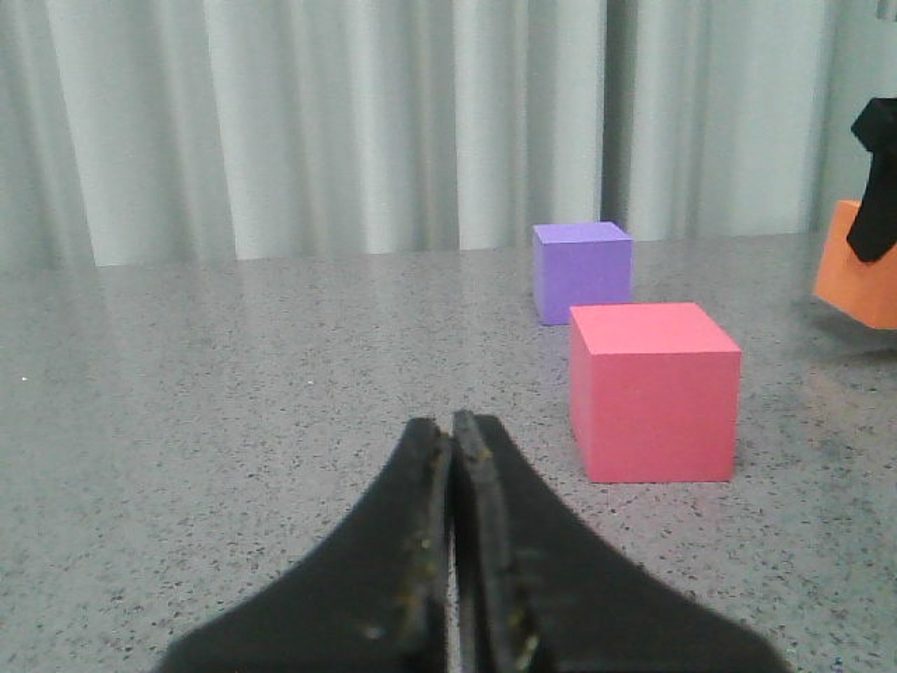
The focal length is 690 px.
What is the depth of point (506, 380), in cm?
40.1
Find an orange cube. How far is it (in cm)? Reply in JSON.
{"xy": [861, 288], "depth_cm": 40.9}
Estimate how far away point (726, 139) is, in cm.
70.7
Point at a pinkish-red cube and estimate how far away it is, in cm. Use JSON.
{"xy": [655, 368], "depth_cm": 27.9}
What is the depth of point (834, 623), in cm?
21.8
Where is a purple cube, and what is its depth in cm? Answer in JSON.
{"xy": [580, 260], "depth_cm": 46.9}
